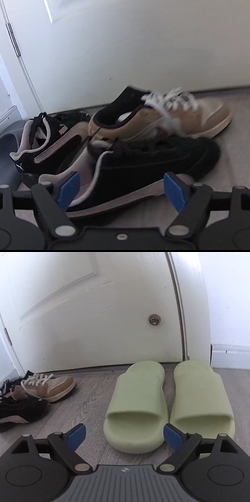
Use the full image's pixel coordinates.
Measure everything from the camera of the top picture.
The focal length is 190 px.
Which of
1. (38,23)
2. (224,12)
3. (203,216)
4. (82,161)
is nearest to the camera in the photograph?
(203,216)

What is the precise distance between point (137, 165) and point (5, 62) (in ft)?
1.77

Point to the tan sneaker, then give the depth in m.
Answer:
(161,115), 0.258 m

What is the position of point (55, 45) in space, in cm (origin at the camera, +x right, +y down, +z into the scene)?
(-17.5, -20.3, 44.4)

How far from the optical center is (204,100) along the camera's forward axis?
318 millimetres

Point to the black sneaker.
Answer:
[145, 162]

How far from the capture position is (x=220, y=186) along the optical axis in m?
0.22

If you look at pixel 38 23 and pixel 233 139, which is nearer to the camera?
pixel 233 139

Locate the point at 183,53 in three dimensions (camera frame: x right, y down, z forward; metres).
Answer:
(0.129, -0.156, 0.395)

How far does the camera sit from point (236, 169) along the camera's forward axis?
23.8cm

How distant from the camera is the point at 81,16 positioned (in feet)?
1.28

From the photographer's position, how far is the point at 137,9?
0.36m

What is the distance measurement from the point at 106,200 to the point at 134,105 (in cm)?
15.1

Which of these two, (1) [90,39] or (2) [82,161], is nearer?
(2) [82,161]

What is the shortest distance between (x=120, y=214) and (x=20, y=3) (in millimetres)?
540

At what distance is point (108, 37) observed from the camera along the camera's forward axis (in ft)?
1.34

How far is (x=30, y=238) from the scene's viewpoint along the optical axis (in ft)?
0.17

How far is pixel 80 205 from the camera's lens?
0.18 m

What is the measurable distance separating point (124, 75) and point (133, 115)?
0.758ft
